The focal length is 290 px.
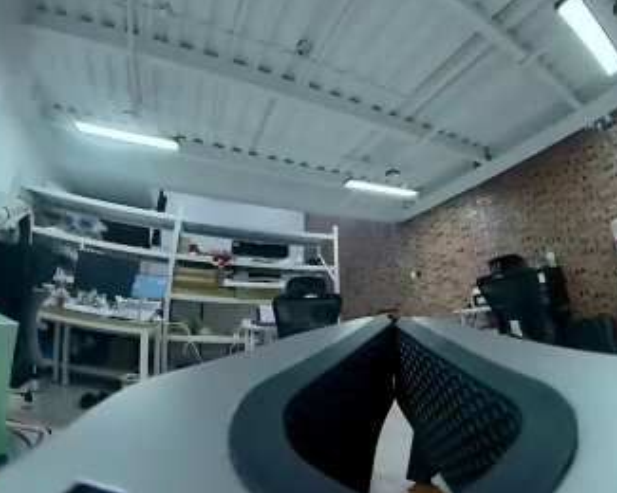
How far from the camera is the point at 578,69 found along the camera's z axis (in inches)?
70.01

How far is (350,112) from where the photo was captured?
2.913 m

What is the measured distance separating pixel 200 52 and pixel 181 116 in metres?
1.171

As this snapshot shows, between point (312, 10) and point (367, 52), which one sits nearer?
point (312, 10)

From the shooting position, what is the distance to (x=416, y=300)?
5222mm

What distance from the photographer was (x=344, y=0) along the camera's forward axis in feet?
5.677

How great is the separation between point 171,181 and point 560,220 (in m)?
5.380

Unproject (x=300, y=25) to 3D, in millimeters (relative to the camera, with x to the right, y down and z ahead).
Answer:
(-176, -1834, 2023)

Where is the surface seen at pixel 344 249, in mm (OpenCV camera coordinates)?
(920, 87, 7583)

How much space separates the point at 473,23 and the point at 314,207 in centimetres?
362.6

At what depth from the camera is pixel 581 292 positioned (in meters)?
2.504

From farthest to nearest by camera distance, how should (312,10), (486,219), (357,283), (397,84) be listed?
(357,283) > (486,219) > (397,84) > (312,10)

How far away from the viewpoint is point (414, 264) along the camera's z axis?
5.260m

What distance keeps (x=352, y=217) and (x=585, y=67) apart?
421.3cm

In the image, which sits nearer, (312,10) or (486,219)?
(312,10)

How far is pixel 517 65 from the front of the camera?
1.977 metres

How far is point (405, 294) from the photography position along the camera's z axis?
5.517 metres

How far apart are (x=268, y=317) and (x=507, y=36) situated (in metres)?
3.628

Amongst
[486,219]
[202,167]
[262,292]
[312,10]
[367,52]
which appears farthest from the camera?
[202,167]

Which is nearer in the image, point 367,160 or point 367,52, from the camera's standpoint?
point 367,52

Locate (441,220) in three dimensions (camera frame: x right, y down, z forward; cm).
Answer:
(227.7, -38.4, 462.0)

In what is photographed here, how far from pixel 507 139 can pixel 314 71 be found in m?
3.009

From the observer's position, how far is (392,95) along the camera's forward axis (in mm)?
2762
